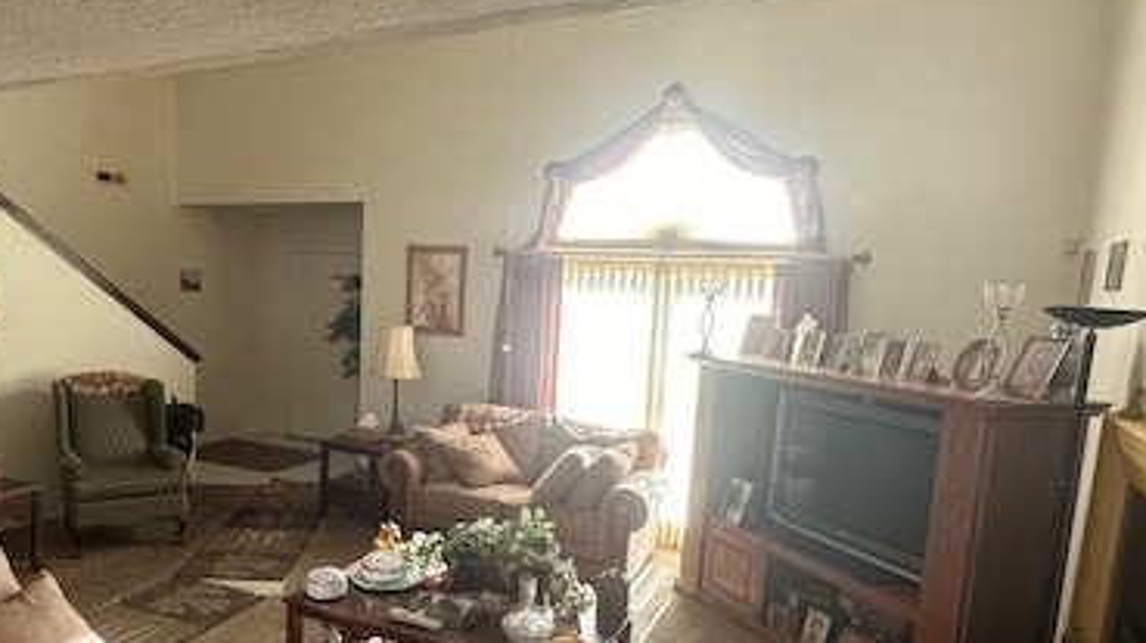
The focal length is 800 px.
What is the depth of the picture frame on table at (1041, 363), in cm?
282.4
